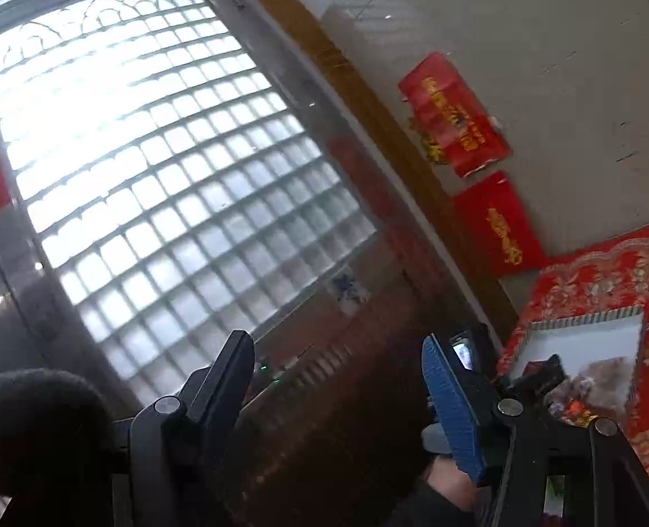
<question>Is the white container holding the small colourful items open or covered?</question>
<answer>It is open at the top, so some of its contents can be seen.</answer>
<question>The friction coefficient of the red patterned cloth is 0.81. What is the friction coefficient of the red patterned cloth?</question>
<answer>0.81</answer>
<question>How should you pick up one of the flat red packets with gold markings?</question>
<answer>Grip it gently by an edge so that it does not crease or tear.</answer>
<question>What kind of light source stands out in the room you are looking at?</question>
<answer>Bright light is coming through a large window covered by a grid pattern.</answer>
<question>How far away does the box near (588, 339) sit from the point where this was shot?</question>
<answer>422 millimetres.</answer>
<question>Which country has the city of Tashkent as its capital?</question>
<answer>Uzbekistan</answer>
